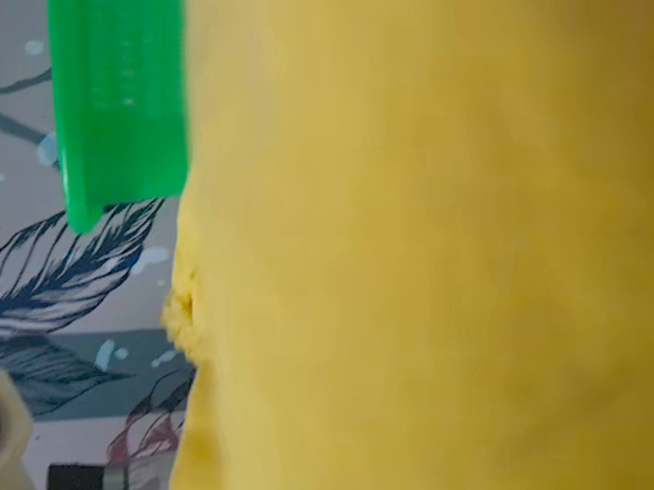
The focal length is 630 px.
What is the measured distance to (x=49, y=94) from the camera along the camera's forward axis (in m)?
0.747

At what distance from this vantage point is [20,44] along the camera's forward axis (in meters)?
0.741

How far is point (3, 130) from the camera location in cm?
74.1

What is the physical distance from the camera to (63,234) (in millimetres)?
752

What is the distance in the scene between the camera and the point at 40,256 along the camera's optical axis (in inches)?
29.47

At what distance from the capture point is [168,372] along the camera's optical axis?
773 millimetres

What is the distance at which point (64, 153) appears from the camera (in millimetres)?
400

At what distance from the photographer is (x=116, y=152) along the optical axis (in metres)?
0.420

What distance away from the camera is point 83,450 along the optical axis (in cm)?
75.9

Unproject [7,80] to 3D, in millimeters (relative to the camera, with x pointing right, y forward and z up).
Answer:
(-274, 741, 138)
